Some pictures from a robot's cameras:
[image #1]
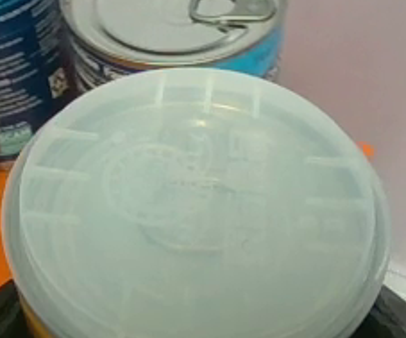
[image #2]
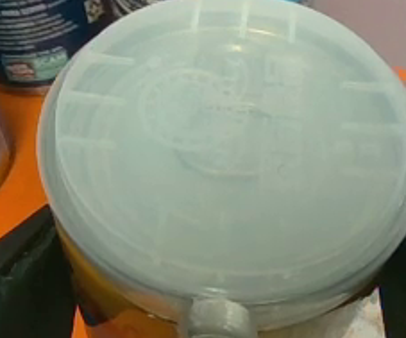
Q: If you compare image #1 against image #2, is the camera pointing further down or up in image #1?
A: up
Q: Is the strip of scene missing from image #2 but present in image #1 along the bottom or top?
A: top
